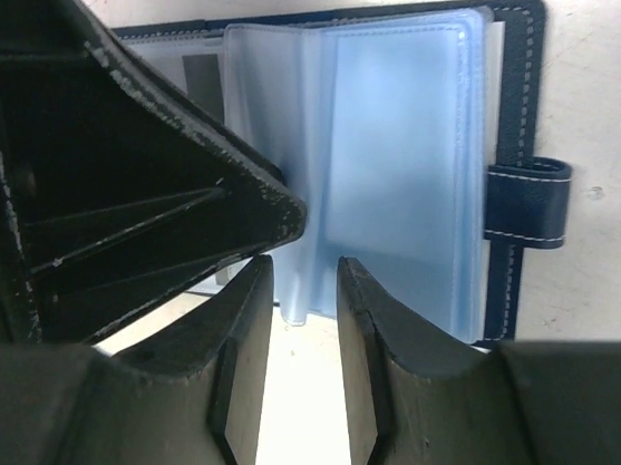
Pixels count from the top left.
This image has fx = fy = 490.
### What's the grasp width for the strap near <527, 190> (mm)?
Just about 22 millimeters.

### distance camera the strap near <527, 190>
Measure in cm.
The strap near <527, 190> sits about 13.3 centimeters away.

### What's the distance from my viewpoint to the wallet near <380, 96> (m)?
Somewhere near 0.142 meters.

